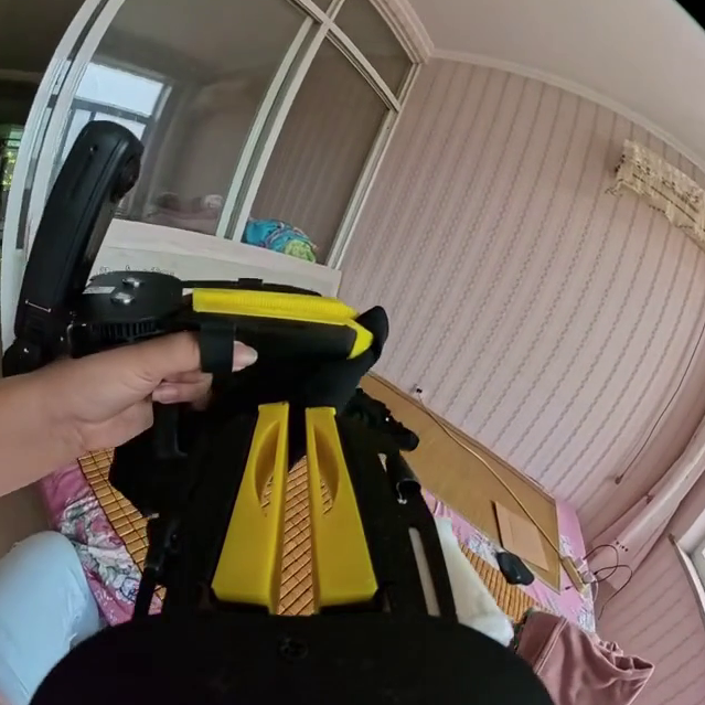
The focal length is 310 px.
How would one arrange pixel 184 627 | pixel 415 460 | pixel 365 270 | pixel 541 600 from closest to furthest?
pixel 184 627 → pixel 541 600 → pixel 415 460 → pixel 365 270

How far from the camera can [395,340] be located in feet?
6.798

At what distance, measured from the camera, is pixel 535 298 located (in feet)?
5.345

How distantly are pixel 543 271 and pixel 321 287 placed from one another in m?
1.390

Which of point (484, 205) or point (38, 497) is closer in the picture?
point (38, 497)

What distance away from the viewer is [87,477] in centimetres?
51.8

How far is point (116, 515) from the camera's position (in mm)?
476

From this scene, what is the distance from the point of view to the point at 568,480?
153.0 centimetres

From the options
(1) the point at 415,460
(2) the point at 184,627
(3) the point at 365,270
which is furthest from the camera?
(3) the point at 365,270

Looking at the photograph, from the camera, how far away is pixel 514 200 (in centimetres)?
162.7

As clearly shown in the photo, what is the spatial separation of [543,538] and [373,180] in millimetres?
2312

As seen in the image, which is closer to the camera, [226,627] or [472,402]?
[226,627]

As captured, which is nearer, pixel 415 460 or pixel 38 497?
pixel 38 497

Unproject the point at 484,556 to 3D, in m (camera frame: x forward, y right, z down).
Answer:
(0.877, 0.493, 0.672)

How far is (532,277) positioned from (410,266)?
74.8cm

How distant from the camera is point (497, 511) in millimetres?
1166

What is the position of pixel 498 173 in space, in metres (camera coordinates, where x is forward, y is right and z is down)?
(1.647, 0.906, -1.090)

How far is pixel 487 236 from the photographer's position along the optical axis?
1733 millimetres

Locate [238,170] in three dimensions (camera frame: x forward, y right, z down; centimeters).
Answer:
(127.9, -49.3, -88.1)

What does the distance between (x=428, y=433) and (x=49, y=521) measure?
5.304 ft

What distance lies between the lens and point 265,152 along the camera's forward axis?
50.45 inches

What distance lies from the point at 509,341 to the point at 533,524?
3.254 ft

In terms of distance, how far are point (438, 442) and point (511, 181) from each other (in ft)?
5.166
